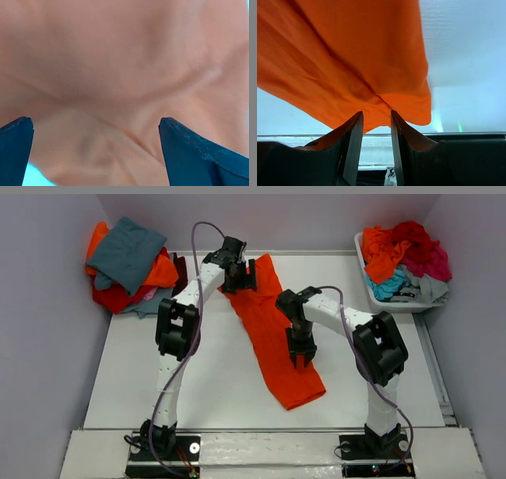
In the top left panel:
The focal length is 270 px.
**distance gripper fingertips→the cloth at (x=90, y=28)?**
Around 5.8 cm to the cloth at (x=90, y=28).

